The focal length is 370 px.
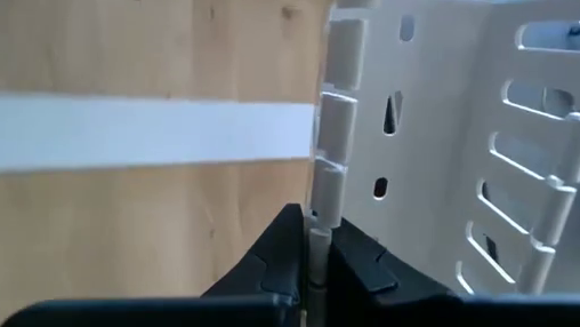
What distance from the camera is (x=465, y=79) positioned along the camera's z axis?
180 mm

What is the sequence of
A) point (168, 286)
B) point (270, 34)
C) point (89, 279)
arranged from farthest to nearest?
point (270, 34) → point (168, 286) → point (89, 279)

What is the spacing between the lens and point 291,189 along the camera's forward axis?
12.95 inches

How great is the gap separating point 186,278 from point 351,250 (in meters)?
0.226

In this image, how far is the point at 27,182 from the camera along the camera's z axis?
233 millimetres

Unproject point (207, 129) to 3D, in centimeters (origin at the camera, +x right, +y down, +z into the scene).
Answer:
(-6.8, -2.7, 30.0)

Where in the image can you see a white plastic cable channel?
[456,124]

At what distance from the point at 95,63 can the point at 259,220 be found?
0.175 m

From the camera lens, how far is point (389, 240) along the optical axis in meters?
0.192

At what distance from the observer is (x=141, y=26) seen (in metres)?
0.290

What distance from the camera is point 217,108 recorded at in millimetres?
308

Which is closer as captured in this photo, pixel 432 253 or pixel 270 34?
pixel 432 253

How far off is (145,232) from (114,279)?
3.6 cm

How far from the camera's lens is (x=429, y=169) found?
0.189 m

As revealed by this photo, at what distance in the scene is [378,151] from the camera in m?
0.179

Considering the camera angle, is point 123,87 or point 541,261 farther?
point 123,87

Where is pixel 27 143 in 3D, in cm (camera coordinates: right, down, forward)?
(-17.4, -1.3, 23.7)

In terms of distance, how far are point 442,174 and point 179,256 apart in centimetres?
18.9
